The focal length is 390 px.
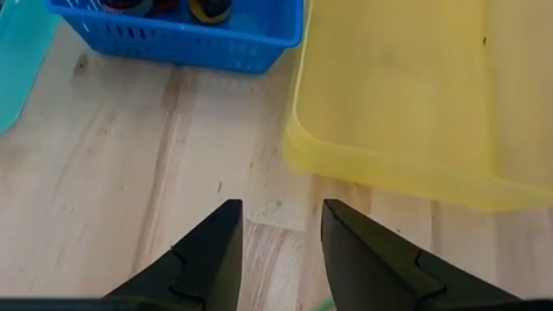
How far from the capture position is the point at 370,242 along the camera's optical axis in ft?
0.260

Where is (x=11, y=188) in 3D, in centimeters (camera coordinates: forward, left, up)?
(23.0, 16.3, -2.1)

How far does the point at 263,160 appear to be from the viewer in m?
0.270

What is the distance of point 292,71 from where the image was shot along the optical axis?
0.980 feet

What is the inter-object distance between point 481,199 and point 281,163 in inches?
5.16

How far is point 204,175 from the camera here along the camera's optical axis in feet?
0.847

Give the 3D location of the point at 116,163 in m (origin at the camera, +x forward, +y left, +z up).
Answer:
(0.248, 0.104, -0.005)

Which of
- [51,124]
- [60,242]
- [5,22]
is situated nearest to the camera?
[5,22]

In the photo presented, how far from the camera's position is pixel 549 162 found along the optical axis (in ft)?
0.888

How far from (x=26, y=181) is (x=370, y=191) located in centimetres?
22.4

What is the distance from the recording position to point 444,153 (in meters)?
0.300

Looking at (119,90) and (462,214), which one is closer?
(119,90)

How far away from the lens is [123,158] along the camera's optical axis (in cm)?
25.1

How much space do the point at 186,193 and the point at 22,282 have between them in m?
0.106

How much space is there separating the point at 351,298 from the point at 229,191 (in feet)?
0.586

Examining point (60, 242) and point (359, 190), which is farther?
point (359, 190)

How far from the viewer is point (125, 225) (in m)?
0.237

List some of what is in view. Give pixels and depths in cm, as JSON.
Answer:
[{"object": "blue basket", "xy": [179, 26], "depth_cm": 22.6}, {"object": "yellow tray", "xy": [440, 69], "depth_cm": 32.8}]
